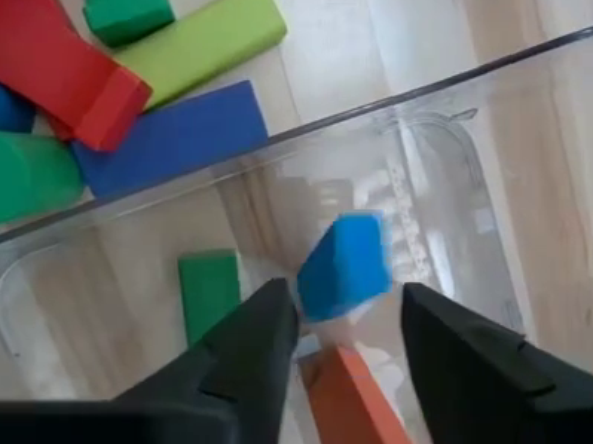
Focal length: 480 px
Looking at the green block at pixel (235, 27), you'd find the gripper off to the right in this shot.
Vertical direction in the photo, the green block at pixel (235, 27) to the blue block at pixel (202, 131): down.
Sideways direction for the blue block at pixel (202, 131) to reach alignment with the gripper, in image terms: right.
